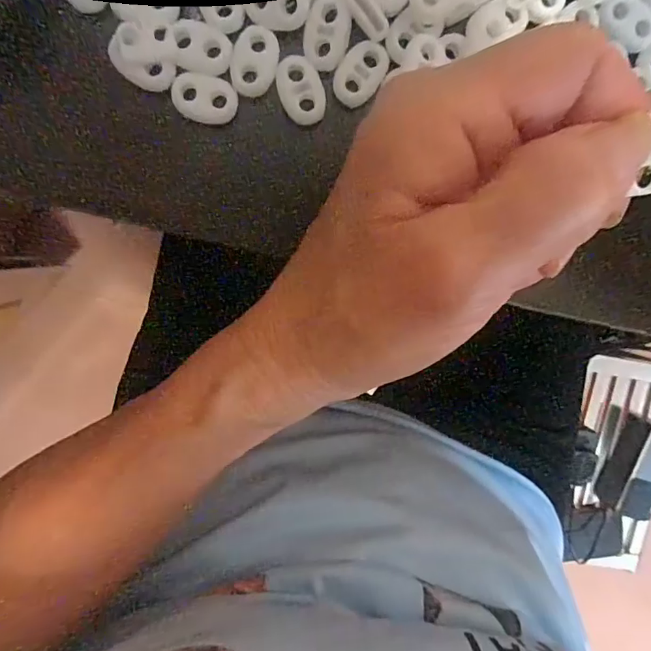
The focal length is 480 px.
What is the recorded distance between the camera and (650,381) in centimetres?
66.9

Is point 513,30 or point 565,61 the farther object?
point 513,30

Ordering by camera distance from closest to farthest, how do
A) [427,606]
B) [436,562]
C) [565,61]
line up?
[565,61]
[427,606]
[436,562]

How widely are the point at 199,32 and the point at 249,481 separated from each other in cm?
20.7

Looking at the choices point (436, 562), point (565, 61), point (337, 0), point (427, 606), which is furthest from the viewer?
point (436, 562)

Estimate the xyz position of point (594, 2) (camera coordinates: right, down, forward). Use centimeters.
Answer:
(9.3, -11.2, 16.5)

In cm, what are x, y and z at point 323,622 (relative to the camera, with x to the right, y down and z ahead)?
(-0.1, 11.7, 18.8)

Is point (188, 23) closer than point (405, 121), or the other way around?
point (405, 121)

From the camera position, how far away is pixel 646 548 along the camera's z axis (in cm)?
69.8

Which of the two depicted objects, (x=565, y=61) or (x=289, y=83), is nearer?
(x=565, y=61)

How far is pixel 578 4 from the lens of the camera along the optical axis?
0.166 m

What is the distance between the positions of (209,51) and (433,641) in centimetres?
23.2

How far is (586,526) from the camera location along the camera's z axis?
0.686 metres

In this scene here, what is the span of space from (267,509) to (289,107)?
193 millimetres

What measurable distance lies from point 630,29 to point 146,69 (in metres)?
0.169

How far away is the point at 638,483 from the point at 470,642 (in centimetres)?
57.9

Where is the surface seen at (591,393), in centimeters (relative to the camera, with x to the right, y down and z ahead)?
(37.4, 9.6, 67.1)

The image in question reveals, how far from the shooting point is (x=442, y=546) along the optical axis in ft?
0.836

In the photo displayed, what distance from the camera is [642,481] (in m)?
0.634

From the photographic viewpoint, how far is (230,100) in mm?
165

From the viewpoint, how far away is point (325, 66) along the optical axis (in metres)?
0.164

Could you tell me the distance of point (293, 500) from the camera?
255 mm

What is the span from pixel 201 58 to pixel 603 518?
2.527 ft
